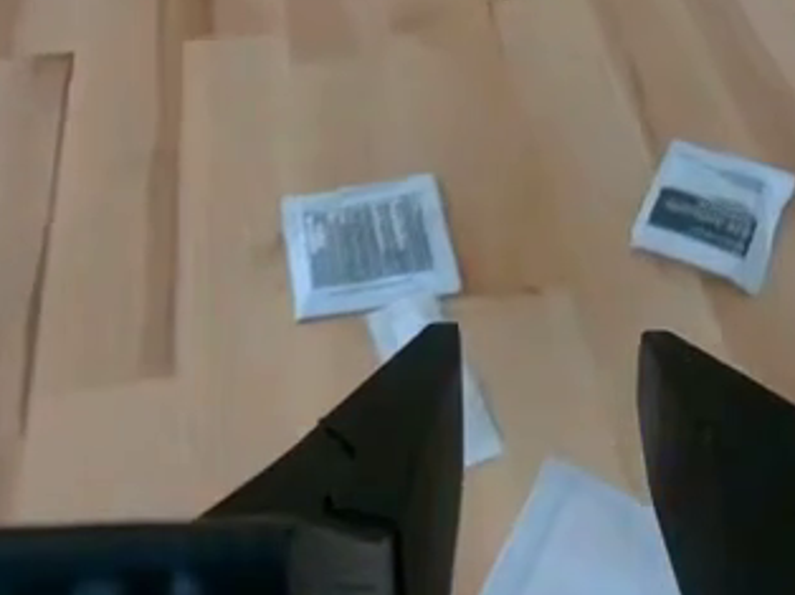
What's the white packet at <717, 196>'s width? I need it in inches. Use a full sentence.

Edge to edge, the white packet at <717, 196> spans 1.9 inches.

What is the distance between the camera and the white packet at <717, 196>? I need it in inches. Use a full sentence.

The image puts the white packet at <717, 196> at a depth of 12.0 inches.

